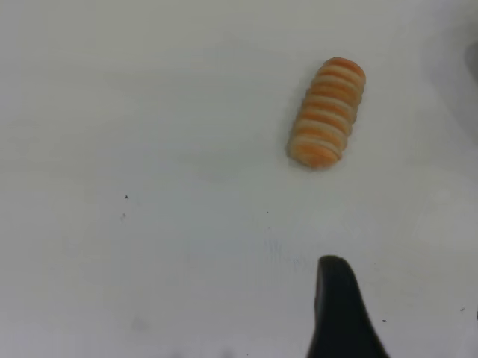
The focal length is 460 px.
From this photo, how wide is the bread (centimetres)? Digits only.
6.3
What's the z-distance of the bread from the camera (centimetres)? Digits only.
51.3
